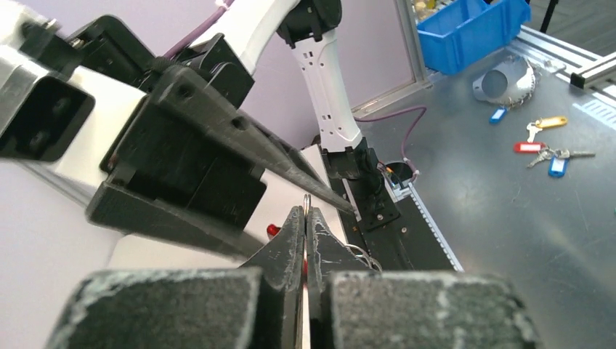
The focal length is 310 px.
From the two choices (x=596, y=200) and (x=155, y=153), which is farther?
(x=596, y=200)

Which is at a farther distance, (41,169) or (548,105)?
(41,169)

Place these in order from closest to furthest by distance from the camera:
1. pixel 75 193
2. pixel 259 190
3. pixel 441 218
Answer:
pixel 259 190 → pixel 441 218 → pixel 75 193

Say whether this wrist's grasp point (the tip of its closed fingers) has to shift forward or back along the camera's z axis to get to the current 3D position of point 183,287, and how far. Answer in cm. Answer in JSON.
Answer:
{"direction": "back", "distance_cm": 11.6}

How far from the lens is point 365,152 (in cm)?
55.8

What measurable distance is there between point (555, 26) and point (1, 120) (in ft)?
8.728

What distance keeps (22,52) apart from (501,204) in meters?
0.597

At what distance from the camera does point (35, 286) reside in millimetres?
722

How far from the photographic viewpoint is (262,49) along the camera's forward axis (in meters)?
0.343

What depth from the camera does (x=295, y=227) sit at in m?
0.114

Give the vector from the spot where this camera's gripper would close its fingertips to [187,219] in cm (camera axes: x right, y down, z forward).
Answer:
(-6.4, 0.6, 1.9)

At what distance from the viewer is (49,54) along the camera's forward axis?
5.15 inches

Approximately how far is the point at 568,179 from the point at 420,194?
0.754ft

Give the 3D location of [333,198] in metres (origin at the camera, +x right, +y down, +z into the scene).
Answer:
(0.013, 0.012, 0.173)

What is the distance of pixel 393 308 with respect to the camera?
1.24 inches

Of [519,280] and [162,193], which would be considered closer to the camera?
[162,193]

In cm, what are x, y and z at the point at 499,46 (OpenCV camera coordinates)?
(48.2, -33.0, 78.7)

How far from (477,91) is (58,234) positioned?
1.117m

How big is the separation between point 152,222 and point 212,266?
0.609 m

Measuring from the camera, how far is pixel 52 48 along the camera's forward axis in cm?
13.2

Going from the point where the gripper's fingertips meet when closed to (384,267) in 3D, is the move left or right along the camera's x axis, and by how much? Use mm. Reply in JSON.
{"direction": "right", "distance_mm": 131}

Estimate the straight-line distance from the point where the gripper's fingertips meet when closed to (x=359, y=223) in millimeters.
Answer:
490

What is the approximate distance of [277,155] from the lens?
173 millimetres

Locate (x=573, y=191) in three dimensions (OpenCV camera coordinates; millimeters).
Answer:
(413, 25, 483)

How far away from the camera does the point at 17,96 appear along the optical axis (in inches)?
4.78

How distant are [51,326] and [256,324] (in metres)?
0.963

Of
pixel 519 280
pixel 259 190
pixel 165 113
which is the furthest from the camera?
pixel 519 280
